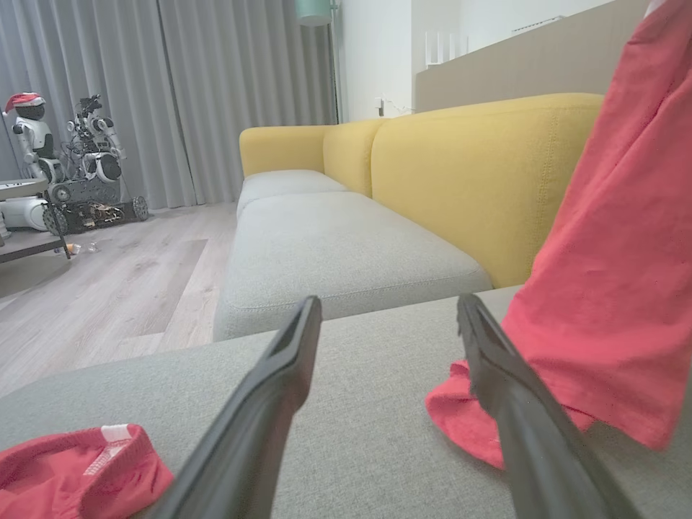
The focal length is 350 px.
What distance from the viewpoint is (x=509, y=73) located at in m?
1.12

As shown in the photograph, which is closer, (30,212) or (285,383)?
(285,383)

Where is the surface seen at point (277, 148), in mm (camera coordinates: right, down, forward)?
(-516, -847, 2794)

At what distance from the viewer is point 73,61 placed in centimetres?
308.7

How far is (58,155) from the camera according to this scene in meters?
3.09

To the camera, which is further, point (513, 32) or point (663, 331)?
point (513, 32)

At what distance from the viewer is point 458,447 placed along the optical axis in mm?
255

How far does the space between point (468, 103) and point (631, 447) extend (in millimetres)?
1400

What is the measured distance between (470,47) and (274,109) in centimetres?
224.2

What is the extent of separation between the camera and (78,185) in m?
2.88

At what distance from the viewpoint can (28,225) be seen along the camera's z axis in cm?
289.7

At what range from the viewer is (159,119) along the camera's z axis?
131.65 inches

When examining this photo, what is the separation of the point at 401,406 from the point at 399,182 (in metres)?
1.10

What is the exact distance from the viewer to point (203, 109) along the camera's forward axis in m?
3.40

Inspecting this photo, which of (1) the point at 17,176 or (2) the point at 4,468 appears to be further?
(1) the point at 17,176

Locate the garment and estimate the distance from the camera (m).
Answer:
[631,253], 0.231 m

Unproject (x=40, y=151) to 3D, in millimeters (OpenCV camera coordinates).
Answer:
(-2366, -835, 2933)

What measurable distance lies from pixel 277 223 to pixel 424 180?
0.47m
